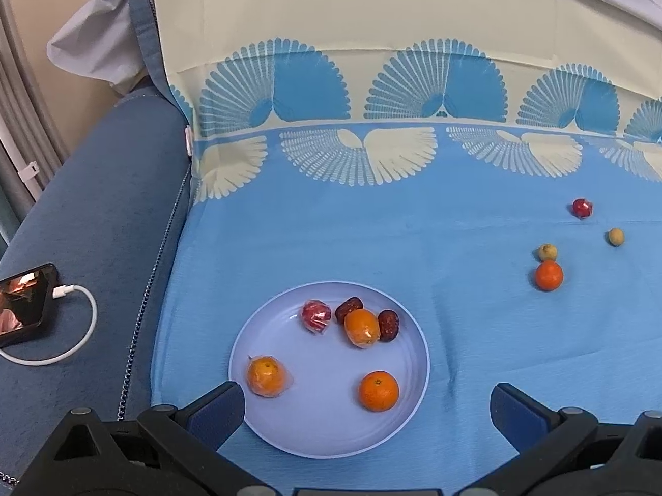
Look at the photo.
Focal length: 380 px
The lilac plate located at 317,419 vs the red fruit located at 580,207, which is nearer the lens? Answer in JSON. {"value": "lilac plate"}
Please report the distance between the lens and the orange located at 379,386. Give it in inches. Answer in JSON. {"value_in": 13.6}
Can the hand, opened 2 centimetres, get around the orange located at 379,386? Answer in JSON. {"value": false}
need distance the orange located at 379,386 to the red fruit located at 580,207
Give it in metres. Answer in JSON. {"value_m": 0.423}
